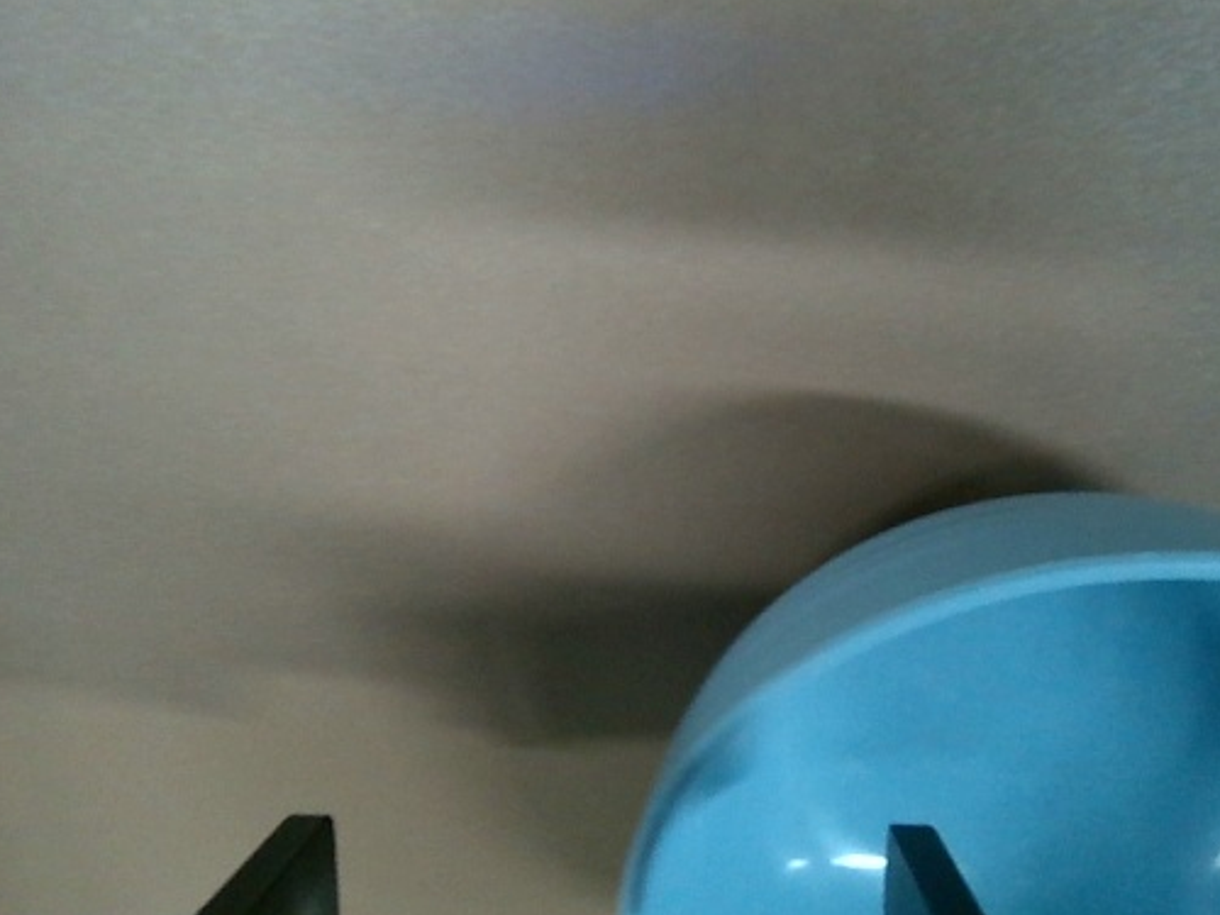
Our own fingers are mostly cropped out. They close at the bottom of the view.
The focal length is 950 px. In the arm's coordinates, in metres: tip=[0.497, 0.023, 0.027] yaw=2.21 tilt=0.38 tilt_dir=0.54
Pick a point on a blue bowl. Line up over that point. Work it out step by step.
Blue bowl: at (1160, 721)
Where the gripper would land: (627, 741)
Offset right in the image: about 0.105 m
Offset up in the image: about 0.009 m
Image right, in the arm's axes = (cos(yaw), sin(yaw)) = (cos(2.21), sin(2.21)) = (-0.597, 0.803)
Image up, in the arm's axes = (-sin(yaw), cos(yaw)) = (-0.803, -0.597)
Move = offset right * image right + offset up * image up = 0.105 * (-0.597, 0.803) + 0.009 * (-0.803, -0.597) = (-0.070, 0.079) m
Goal = tip + move = (0.497, 0.023) + (-0.070, 0.079) = (0.427, 0.102) m
Distance to move = sqrt((-0.070)^2 + 0.079^2) = 0.106 m
Lined up before moving (within 0.02 m)? 0.106 >= 0.02, so no
